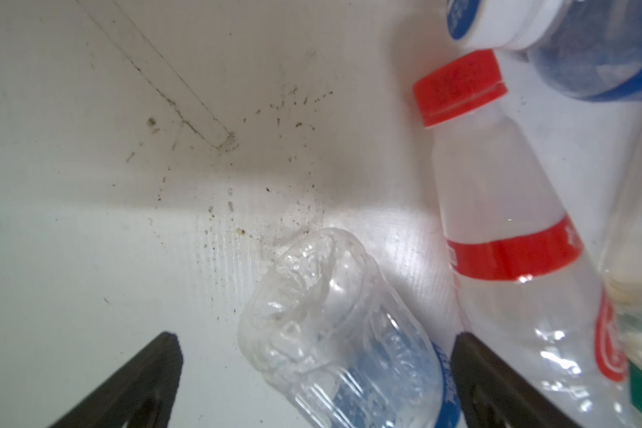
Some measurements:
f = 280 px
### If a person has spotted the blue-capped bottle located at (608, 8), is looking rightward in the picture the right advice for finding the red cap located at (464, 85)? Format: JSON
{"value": "no"}

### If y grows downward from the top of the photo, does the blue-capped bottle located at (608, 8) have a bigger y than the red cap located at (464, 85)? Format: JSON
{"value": "no"}

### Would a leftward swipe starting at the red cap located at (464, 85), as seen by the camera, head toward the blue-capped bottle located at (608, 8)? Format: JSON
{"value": "no"}

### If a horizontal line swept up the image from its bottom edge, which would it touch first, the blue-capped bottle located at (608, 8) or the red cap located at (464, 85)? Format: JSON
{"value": "the red cap"}

